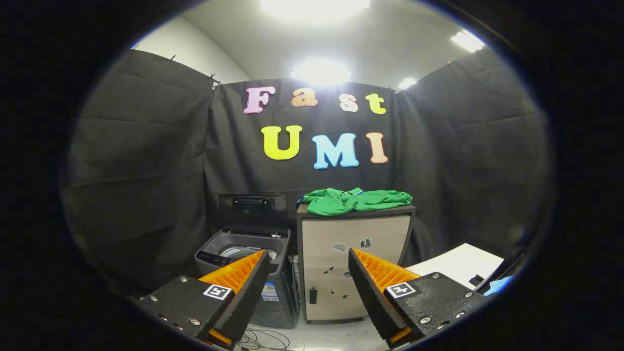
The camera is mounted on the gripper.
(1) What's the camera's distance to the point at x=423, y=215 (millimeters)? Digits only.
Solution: 1029
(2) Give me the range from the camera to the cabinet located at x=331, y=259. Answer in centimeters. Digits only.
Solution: 46.9
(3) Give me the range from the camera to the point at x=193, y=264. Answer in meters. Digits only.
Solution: 0.783
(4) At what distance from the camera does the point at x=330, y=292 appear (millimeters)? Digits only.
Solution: 489
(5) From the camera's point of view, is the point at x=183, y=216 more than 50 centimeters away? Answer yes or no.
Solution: Yes.
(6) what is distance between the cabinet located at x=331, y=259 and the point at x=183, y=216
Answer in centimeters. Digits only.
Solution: 98.4
